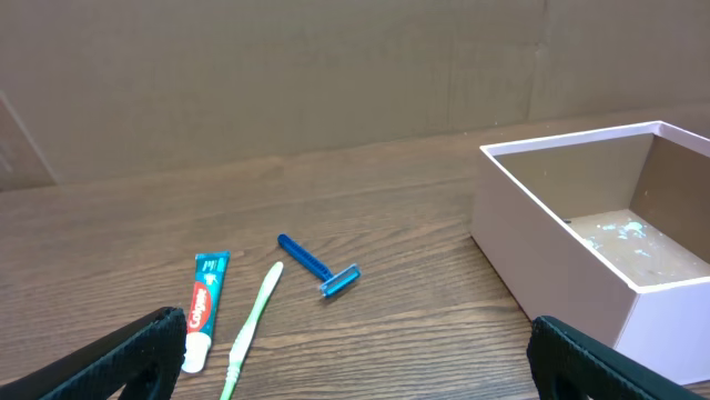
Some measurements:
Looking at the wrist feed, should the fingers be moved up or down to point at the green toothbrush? down
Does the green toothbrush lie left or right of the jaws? left
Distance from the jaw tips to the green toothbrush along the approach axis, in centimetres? 12.8 cm
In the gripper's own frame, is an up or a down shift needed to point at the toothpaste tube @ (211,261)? down
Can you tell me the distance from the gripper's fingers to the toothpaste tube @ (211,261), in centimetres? 31.5 cm
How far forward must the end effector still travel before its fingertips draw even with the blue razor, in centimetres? 19.0 cm
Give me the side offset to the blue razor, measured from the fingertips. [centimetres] left: 1.5 cm
